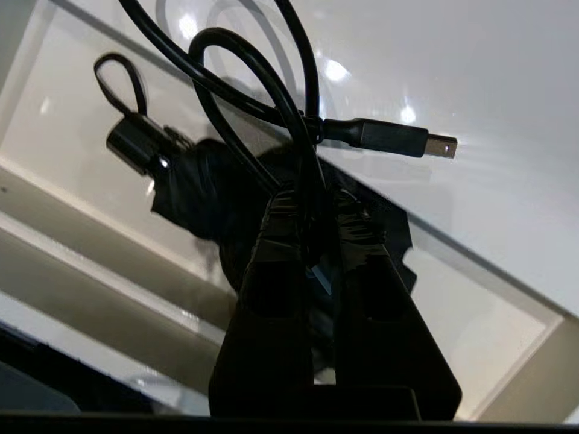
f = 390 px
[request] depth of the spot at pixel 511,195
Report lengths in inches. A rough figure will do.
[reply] around 8 inches
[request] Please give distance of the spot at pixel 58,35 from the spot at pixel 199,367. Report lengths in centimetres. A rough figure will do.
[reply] around 28 centimetres
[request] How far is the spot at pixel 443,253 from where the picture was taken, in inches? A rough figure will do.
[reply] around 14 inches
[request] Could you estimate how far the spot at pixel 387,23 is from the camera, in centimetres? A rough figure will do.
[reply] around 19 centimetres
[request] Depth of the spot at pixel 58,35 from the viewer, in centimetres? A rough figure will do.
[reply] around 30 centimetres
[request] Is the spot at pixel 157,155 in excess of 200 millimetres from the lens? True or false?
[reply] true
